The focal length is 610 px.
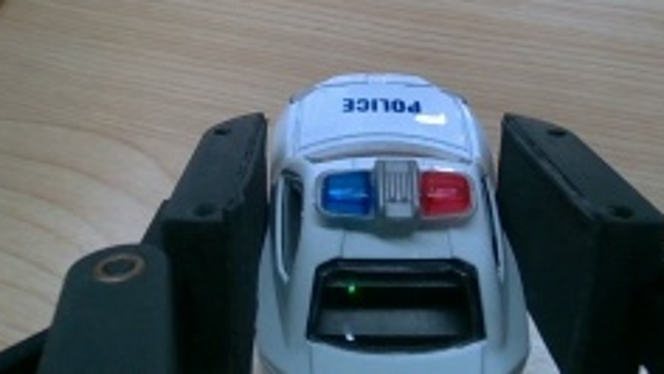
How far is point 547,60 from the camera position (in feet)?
0.607

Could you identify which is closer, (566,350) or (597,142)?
(566,350)

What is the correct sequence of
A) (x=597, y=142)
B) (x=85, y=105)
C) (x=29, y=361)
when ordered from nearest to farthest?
1. (x=29, y=361)
2. (x=597, y=142)
3. (x=85, y=105)

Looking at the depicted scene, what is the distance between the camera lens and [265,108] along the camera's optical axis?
18.9cm

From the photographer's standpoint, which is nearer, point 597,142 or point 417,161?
point 417,161

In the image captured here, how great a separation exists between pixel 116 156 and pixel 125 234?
1.08 inches

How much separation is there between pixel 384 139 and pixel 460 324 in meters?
0.027

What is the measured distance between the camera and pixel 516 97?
180 mm

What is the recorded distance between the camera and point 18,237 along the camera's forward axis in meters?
0.177

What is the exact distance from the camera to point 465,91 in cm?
18.4

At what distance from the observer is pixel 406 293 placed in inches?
3.06

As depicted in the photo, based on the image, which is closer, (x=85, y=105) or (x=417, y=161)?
(x=417, y=161)

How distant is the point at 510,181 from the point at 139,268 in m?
0.057

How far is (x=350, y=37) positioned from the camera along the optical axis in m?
0.199

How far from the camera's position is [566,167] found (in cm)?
8.3

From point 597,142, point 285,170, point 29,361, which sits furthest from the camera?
point 597,142

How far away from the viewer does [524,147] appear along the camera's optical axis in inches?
3.57

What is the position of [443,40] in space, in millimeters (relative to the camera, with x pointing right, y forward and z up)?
(36, 193, 47)

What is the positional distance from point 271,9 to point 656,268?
0.164m

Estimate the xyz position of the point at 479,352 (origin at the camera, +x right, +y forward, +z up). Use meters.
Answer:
(0.017, 0.073, -0.019)

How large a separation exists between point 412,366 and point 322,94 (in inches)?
1.69

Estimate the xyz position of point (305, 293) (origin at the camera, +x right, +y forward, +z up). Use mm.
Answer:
(-3, 77, -13)
